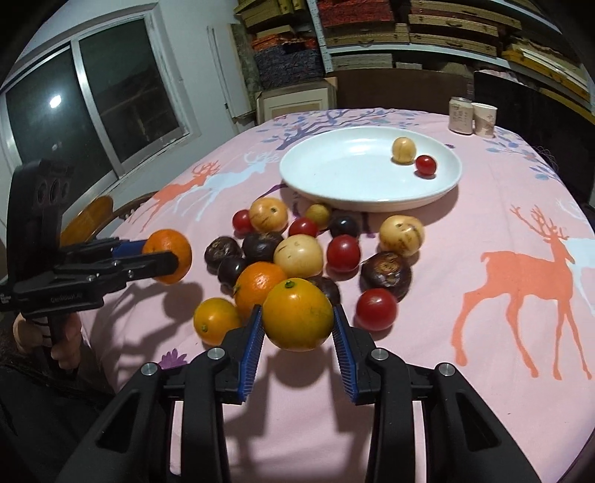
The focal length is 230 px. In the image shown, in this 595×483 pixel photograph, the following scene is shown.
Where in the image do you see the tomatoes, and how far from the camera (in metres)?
(375,308), 0.137 metres

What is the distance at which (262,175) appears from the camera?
1.251 feet

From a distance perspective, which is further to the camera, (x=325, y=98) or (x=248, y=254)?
(x=325, y=98)

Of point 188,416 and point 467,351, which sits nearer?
point 188,416

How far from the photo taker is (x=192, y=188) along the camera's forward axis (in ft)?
1.335

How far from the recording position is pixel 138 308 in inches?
8.10

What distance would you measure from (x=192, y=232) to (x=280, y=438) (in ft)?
0.891

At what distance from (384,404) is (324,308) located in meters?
0.058

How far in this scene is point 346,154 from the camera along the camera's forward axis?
0.359 metres

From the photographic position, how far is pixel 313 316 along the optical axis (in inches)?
3.99

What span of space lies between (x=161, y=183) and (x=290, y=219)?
52.35 inches

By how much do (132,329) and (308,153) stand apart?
14.02 inches

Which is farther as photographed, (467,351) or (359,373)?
(467,351)

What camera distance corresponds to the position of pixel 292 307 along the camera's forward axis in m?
0.101

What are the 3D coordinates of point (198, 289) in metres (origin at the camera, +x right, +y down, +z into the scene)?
(-0.103, 0.037, 0.217)

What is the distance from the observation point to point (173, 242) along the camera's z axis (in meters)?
0.164

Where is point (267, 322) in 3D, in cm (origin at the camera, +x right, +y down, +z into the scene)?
(-1.5, 3.3, 10.7)

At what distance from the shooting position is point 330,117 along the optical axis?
1.993 feet
